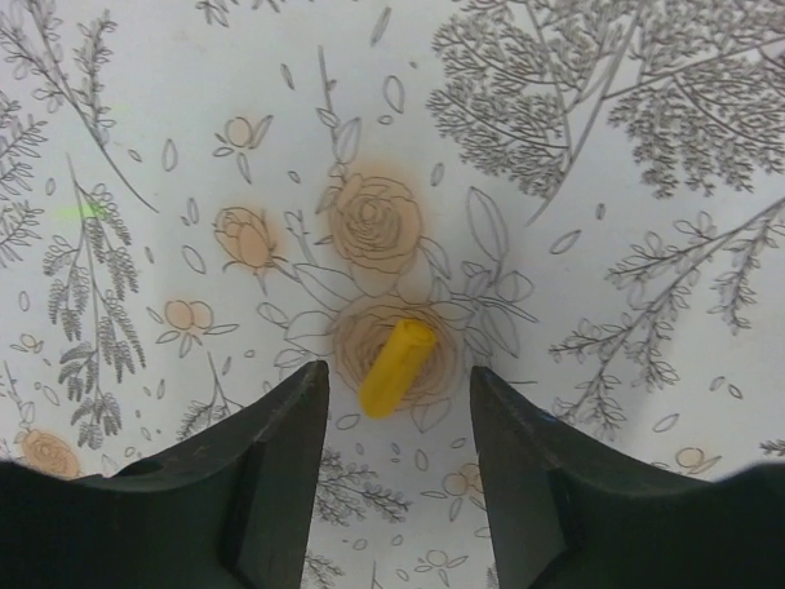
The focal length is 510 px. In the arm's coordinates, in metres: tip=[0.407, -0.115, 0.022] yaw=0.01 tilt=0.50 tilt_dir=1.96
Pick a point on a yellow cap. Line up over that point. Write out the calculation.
Yellow cap: pixel (411, 341)
Going straight down, the gripper lands at: (398, 375)
Gap right in the image ~ 0.004 m
Gap up in the image ~ 0.011 m
Image right, in the arm's axes = (cos(yaw), sin(yaw)) = (cos(0.01), sin(0.01)) = (1.000, 0.010)
Image up, in the arm's axes = (-sin(yaw), cos(yaw)) = (-0.010, 1.000)
Move = gap right * image right + gap up * image up = 0.004 * (1.000, 0.010) + 0.011 * (-0.010, 1.000) = (0.004, 0.011) m
Target = tip + move = (0.407, -0.115) + (0.004, 0.011) = (0.411, -0.104) m
Distance to move = sqrt(0.004**2 + 0.011**2) = 0.012 m
Lined up already (within 0.02 m)? 0.012 < 0.02, so yes
